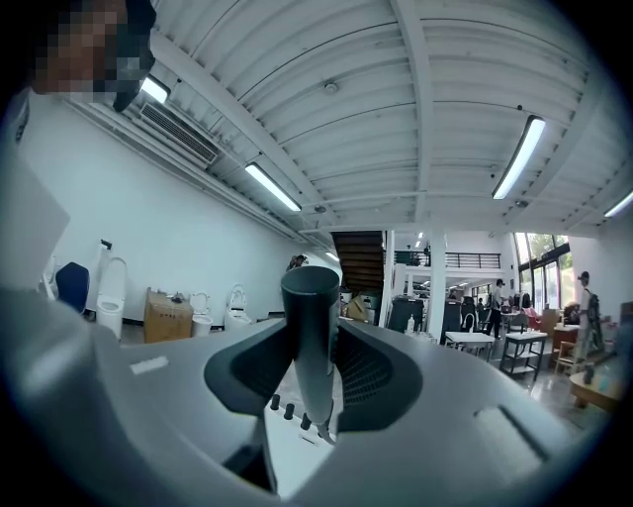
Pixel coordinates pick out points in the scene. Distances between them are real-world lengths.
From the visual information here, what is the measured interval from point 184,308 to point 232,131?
2410 millimetres

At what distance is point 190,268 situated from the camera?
2.193 meters

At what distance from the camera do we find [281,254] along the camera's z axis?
426.2 cm

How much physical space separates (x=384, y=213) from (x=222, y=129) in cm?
308.6

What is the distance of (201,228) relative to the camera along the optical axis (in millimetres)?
2358

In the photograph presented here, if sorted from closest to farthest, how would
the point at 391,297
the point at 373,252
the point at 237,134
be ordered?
the point at 237,134 < the point at 391,297 < the point at 373,252

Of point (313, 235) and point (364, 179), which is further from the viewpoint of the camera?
point (313, 235)

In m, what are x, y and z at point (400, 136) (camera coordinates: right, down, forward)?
(0.929, -1.220, 1.263)

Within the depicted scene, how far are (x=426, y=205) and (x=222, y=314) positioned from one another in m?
4.481

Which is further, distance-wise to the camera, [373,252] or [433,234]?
[373,252]

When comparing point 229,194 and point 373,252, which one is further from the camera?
point 373,252

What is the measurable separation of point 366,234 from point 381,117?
2.670 m

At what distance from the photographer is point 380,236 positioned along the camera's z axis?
11.178 ft

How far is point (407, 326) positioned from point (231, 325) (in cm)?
315.4

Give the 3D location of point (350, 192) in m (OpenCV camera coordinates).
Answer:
(0.627, -0.971, 2.457)

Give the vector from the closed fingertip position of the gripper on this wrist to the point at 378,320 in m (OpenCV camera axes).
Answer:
(1.482, 1.600, 2.997)

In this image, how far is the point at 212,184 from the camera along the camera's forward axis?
2126 mm

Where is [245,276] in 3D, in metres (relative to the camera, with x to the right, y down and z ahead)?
(-1.574, 0.645, 3.228)

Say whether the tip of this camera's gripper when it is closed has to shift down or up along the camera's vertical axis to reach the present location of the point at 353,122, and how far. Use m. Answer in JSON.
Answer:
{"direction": "up", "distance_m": 1.370}

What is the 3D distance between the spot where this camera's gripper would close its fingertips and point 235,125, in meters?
1.993

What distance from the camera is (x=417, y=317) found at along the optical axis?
2.228m

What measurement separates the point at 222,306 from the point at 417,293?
8621mm

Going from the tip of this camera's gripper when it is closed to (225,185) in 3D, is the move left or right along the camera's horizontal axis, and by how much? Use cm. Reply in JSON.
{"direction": "left", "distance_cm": 155.7}

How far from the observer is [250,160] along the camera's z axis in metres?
2.037

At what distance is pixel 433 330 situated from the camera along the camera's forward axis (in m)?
1.813

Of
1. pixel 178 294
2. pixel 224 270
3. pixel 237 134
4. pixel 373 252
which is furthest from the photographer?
pixel 373 252

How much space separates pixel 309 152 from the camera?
1.769 meters
